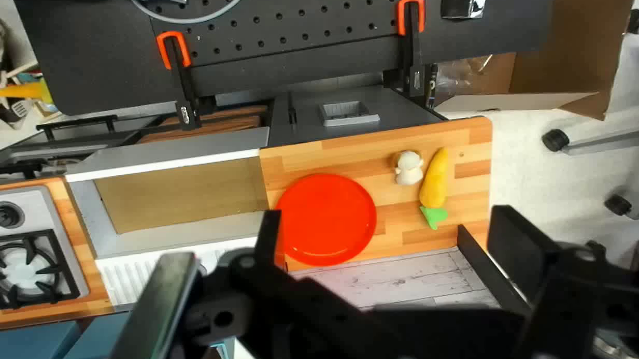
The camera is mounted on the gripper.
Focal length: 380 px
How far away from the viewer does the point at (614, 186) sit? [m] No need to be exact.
Approx. 1.29 m.
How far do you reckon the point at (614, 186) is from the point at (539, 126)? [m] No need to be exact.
Approx. 0.38 m.
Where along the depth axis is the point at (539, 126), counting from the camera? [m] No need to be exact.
Approx. 1.19 m.
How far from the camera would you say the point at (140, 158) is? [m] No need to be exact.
Approx. 0.71 m.
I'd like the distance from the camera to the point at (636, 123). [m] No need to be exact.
Approx. 1.22 m.
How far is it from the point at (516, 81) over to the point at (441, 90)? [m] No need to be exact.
Approx. 0.23 m.
